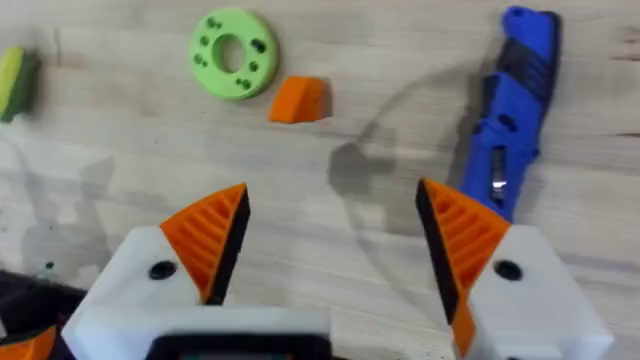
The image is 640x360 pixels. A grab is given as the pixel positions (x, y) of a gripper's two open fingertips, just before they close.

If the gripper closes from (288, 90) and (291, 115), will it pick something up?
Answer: No

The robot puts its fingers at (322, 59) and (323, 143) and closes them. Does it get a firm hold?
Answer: No

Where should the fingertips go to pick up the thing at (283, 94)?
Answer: [[291, 130], [302, 74]]

